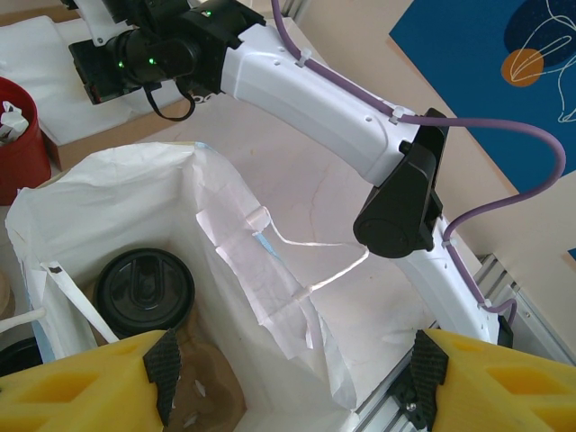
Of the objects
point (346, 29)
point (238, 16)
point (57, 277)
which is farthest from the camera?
point (346, 29)

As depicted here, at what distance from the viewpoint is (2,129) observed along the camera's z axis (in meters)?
0.322

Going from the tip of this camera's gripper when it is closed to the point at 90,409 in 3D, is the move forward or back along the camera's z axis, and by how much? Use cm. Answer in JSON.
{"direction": "back", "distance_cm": 3.6}

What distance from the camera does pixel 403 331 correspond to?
0.570 m

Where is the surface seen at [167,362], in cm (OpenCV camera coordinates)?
(-3.0, 3.7, 8.8)

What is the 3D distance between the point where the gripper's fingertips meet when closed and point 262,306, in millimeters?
170

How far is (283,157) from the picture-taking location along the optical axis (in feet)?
2.065

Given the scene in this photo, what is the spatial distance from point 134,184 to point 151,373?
0.206m

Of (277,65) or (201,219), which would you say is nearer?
(201,219)

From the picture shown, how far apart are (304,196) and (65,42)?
0.418 meters

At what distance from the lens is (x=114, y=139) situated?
1.584ft

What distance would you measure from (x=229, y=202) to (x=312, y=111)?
0.114 m

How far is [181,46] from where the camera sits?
307 millimetres

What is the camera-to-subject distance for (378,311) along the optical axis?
567mm

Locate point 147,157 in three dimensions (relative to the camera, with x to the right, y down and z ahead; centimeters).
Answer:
(-9.5, -3.9, 23.7)

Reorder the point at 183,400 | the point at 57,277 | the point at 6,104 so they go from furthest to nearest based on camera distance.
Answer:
the point at 183,400 > the point at 6,104 > the point at 57,277

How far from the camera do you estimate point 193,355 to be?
1.325 feet

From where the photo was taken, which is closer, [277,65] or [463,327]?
[277,65]

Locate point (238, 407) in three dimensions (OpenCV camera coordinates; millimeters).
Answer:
(-56, 215, 395)

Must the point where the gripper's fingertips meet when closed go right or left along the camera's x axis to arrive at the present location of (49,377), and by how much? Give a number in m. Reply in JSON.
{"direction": "left", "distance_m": 0.048}

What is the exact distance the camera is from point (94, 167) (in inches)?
8.56

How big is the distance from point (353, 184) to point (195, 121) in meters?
0.305

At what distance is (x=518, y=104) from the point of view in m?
0.610

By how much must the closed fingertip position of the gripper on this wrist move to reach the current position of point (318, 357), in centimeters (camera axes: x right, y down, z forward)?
(1.8, 5.8, 13.7)

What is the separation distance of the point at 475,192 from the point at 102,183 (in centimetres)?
71.0

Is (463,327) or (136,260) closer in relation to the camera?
(136,260)

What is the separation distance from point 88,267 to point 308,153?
0.427 metres
